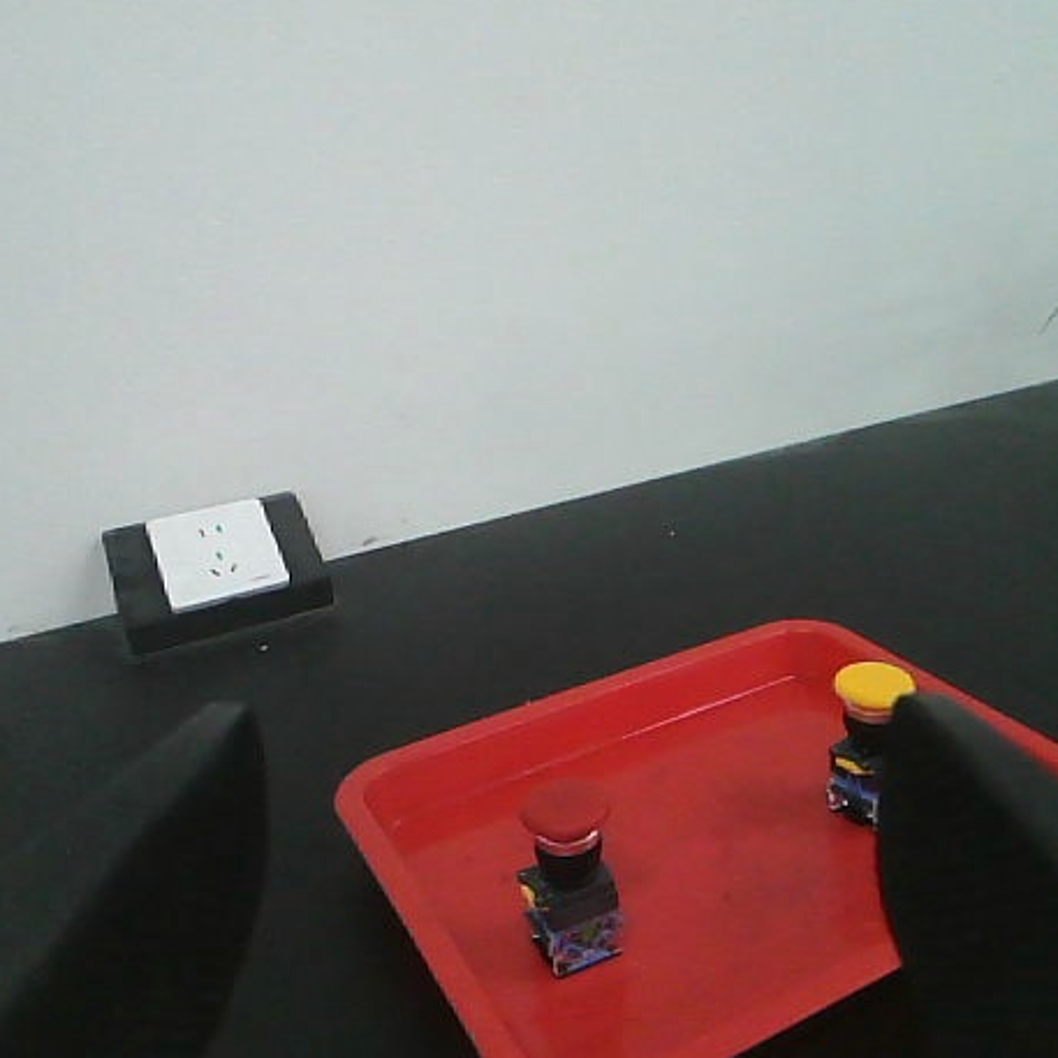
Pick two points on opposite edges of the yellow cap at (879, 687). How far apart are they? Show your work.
Real size ≈ 3.8 cm
Endpoints: (834, 687), (913, 687)
Size in pixels = 913 - 834 = 79 px
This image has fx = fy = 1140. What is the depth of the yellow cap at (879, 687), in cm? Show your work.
Distance = focal length * real size / size in pixels = 1140 * 3.8 / 79 = 54.8 cm
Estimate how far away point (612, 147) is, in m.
0.985
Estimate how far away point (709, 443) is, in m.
1.126
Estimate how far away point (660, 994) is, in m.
0.486
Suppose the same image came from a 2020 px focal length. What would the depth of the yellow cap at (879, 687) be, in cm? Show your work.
Distance = focal length * real size / size in pixels = 2020 * 3.8 / 79 = 97.2 cm
